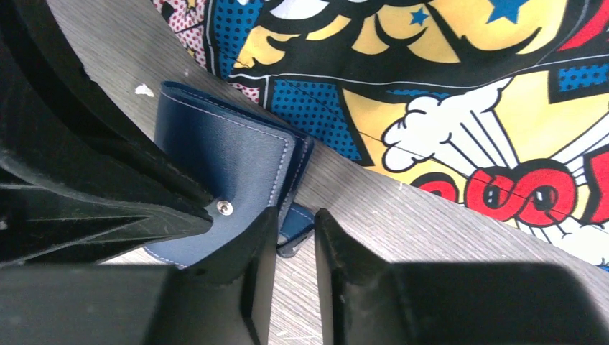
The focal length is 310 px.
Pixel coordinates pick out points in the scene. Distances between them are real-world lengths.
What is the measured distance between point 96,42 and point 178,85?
4.9 cm

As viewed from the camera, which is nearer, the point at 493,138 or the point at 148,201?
the point at 148,201

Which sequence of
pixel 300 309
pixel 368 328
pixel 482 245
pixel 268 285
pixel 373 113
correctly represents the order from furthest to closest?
pixel 300 309 → pixel 482 245 → pixel 373 113 → pixel 268 285 → pixel 368 328

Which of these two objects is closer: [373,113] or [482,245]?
[373,113]

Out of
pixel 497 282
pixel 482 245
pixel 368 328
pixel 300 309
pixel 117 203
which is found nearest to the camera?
pixel 497 282

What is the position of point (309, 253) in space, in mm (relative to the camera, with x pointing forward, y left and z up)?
(190, -6, -47)

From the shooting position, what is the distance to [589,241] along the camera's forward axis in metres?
0.15

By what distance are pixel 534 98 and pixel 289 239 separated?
13.6cm

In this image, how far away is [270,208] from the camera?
0.14 metres

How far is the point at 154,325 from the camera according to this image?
0.03m

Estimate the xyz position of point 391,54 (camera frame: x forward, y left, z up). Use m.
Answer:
(0.129, -0.038, 0.051)

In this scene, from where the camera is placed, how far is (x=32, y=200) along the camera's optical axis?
9.6 cm

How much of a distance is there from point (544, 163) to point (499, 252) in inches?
2.15

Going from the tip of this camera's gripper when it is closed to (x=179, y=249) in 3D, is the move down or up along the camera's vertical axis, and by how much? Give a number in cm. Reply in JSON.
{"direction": "down", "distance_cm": 2.4}

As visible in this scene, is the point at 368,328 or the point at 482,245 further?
the point at 482,245

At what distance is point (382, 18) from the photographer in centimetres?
12.7

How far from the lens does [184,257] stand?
0.592 ft

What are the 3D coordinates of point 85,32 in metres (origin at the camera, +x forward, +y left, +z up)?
(0.154, 0.108, 0.072)

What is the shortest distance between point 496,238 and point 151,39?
0.671ft

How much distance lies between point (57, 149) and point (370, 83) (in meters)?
0.11

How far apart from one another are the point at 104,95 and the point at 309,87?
0.272 feet

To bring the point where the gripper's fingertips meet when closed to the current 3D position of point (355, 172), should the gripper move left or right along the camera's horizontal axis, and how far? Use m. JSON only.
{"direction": "right", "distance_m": 0.032}

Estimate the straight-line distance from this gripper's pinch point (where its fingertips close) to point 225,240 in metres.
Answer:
0.05

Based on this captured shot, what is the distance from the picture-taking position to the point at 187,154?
15.3 cm

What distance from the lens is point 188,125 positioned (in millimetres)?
146

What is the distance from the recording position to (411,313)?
35mm

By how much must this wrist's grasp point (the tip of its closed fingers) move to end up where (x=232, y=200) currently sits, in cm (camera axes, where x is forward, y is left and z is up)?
(0.9, 3.2, 0.6)
